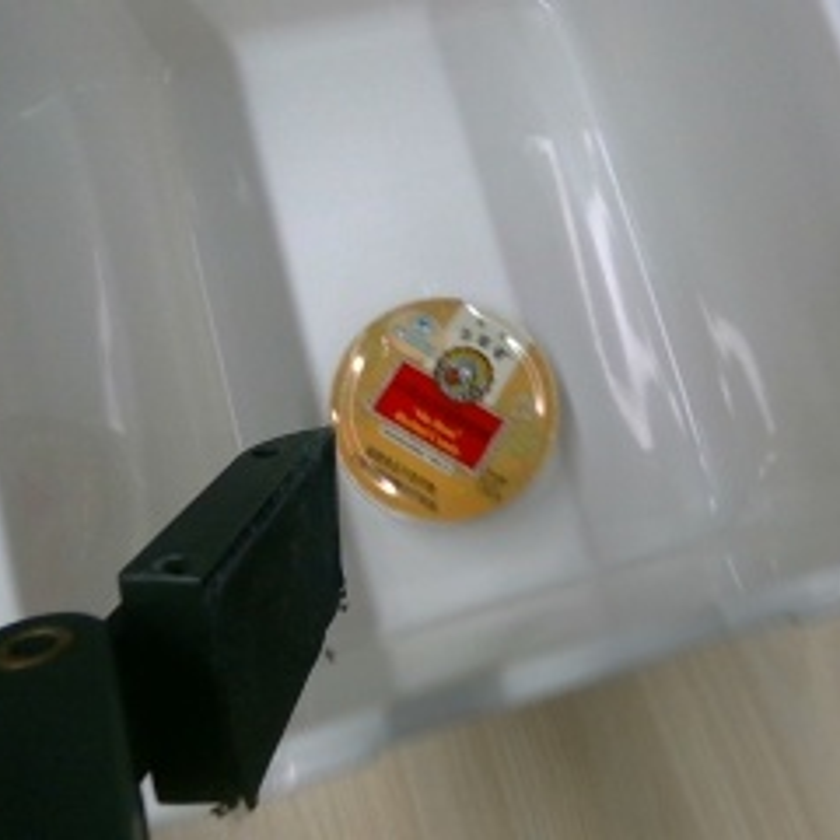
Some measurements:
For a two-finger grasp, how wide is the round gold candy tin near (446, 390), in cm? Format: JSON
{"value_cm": 7.1}
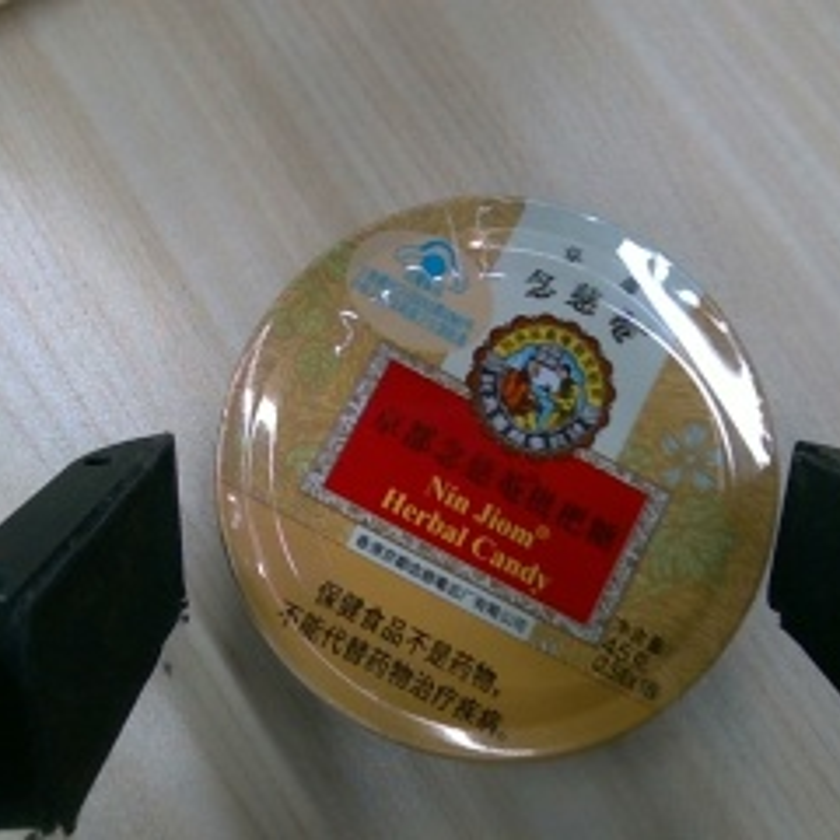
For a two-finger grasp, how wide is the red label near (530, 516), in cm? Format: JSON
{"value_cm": 1.4}
